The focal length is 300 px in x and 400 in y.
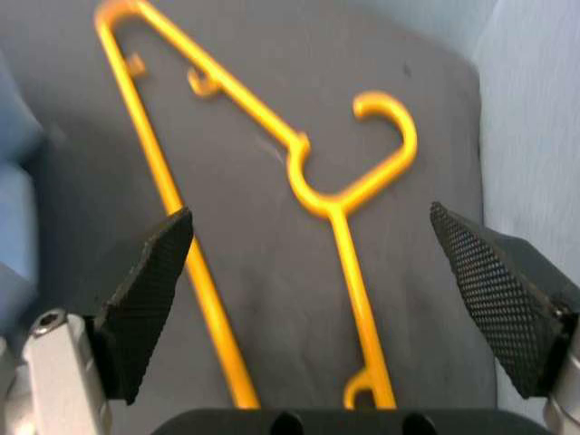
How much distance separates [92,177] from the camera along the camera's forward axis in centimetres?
22.1

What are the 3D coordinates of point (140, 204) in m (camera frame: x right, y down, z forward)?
(-0.109, -0.008, 0.220)

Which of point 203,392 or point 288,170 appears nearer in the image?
point 203,392

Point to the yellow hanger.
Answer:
[349, 273]

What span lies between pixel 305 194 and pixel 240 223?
2.11 inches

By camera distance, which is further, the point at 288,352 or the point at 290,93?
the point at 290,93

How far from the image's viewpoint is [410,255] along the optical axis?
0.774 feet

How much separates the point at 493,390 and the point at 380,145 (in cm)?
16.4

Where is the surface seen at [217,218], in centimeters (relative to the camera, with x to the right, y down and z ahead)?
(-5.3, 0.0, 22.5)

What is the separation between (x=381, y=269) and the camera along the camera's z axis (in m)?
0.227

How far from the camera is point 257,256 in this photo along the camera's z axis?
219 millimetres

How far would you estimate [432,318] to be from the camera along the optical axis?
21.9 cm

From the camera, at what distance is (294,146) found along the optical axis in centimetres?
24.8

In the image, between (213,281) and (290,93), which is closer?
(213,281)

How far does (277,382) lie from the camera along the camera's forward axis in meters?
0.188

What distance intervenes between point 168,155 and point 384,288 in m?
0.188

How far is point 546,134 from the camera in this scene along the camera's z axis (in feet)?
0.648

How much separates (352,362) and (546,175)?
0.512ft
